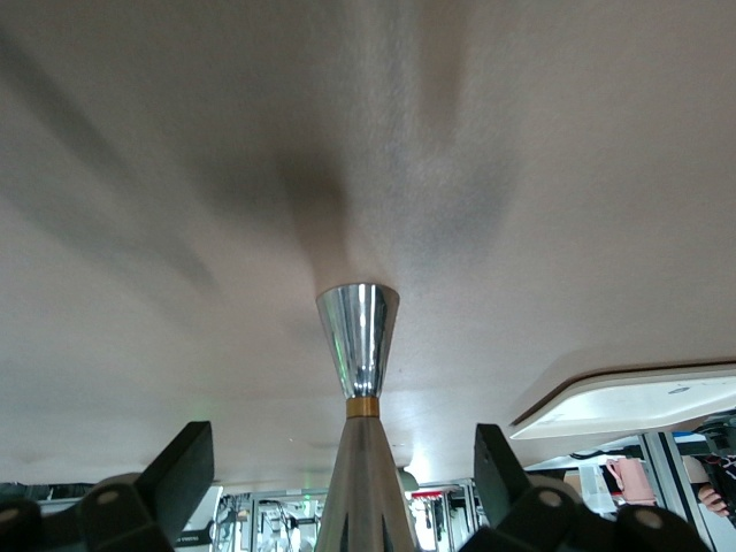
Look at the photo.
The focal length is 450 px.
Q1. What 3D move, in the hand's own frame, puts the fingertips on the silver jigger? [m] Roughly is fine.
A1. right: 0.01; down: 0.02; back: 0.01

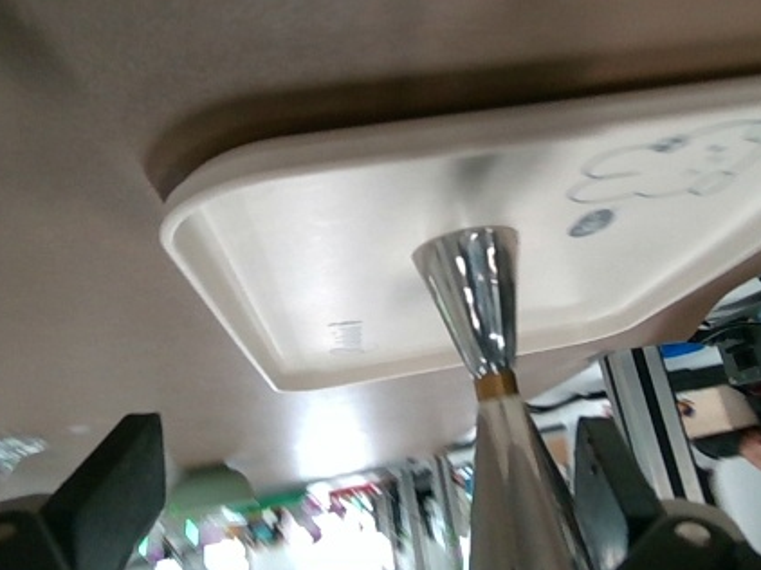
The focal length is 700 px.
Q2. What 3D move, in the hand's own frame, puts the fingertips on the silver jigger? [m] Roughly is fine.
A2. right: 0.05; down: 0.05; forward: 0.04

